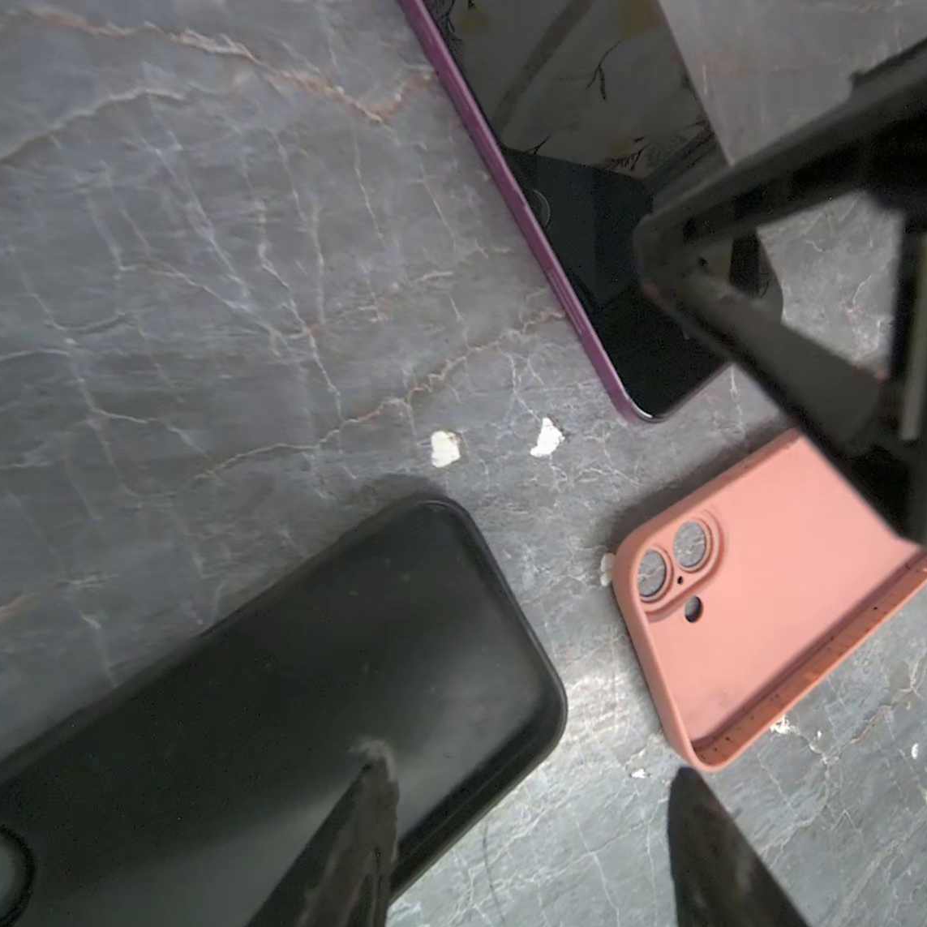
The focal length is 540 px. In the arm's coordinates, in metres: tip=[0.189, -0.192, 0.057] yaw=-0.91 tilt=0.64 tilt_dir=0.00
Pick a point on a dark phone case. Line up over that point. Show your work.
Dark phone case: at (165, 802)
Where the gripper would land: (446, 697)
Error right in the image ≈ -0.061 m
Error up in the image ≈ -0.012 m
Image right, in the arm's axes = (cos(yaw), sin(yaw)) = (cos(-0.91), sin(-0.91)) = (0.614, -0.790)
Image up, in the arm's axes = (-sin(yaw), cos(yaw)) = (0.790, 0.614)
Move = error right × image right + error up × image up = -0.061 × (0.614, -0.790) + (-0.012) × (0.790, 0.614) = (-0.047, 0.041) m
Goal = tip + move = (0.189, -0.192) + (-0.047, 0.041) = (0.142, -0.151) m
Length of the move = √((-0.047)² + 0.041²) = 0.062 m
Lined up before moving (within 0.02 m)? 0.062 ≥ 0.02, so no
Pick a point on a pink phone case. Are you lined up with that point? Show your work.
Pink phone case: at (803, 576)
Where the gripper would land: (446, 697)
Error right in the image ≈ 0.126 m
Error up in the image ≈ 0.021 m
Image right, in the arm's axes = (cos(yaw), sin(yaw)) = (cos(-0.91), sin(-0.91)) = (0.614, -0.790)
Image up, in the arm's axes = (-sin(yaw), cos(yaw)) = (0.790, 0.614)
Move = error right × image right + error up × image up = 0.126 × (0.614, -0.790) + 0.021 × (0.790, 0.614) = (0.094, -0.087) m
Goal = tip + move = (0.189, -0.192) + (0.094, -0.087) = (0.283, -0.279) m
Length of the move = √(0.094² + (-0.087)²) = 0.128 m
Lined up (within 0.02 m)? 0.128 ≥ 0.02, so no
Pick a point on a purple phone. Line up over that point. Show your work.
Purple phone: at (565, 79)
Where the gripper would land: (446, 697)
Error right in the image ≈ 0.032 m
Error up in the image ≈ 0.155 m
Image right, in the arm's axes = (cos(yaw), sin(yaw)) = (cos(-0.91), sin(-0.91)) = (0.614, -0.790)
Image up, in the arm's axes = (-sin(yaw), cos(yaw)) = (0.790, 0.614)
Move = error right × image right + error up × image up = 0.032 × (0.614, -0.790) + 0.155 × (0.790, 0.614) = (0.142, 0.070) m
Goal = tip + move = (0.189, -0.192) + (0.142, 0.070) = (0.331, -0.122) m
Length of the move = √(0.142² + 0.070²) = 0.158 m
Lined up before moving (within 0.02 m)? 0.158 ≥ 0.02, so no
